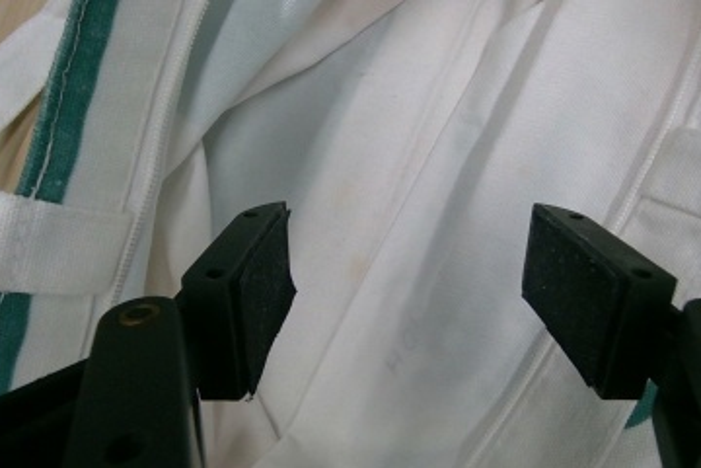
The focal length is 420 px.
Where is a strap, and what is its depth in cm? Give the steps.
Pixel: (47, 246)
Edges: (40, 291), (50, 204)
Size in the image = √((50 − 40)² + (291 − 204)²) = 88 px
Real size ≈ 2.3 cm
Distance = focal length × real size / size in the image = 420 × 2.3 / 88 = 11.0 cm
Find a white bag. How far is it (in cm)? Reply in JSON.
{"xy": [413, 116], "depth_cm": 18.3}
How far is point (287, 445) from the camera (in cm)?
17.4
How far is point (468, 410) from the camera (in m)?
0.155
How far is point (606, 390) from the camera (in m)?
0.080
